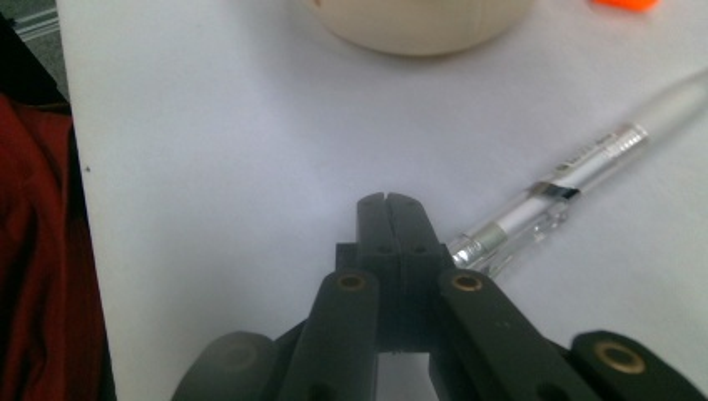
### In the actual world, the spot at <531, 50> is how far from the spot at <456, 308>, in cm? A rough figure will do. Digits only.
12

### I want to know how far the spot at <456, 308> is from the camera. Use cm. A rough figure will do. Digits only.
6

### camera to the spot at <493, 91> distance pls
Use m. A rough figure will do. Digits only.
0.13

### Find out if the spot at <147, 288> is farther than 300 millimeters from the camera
No

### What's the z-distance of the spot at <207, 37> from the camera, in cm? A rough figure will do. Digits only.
14

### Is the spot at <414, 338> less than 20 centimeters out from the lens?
Yes

